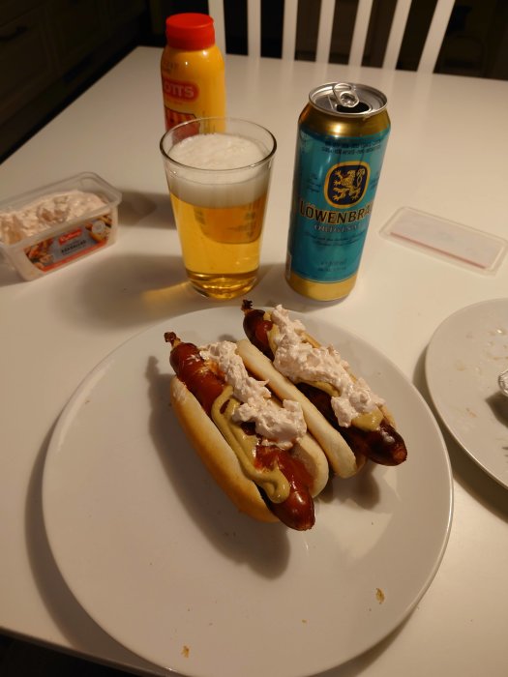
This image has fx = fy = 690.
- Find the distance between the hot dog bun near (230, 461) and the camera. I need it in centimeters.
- The z-distance from the camera to the hot dog bun near (230, 461) is 44.3 cm.
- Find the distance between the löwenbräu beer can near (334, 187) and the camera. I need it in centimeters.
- The z-distance from the camera to the löwenbräu beer can near (334, 187) is 50.6 cm.
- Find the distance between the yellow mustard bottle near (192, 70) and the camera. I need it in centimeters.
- The z-distance from the camera to the yellow mustard bottle near (192, 70) is 57.8 cm.
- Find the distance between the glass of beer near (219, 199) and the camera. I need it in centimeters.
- The z-distance from the camera to the glass of beer near (219, 199) is 53.0 cm.
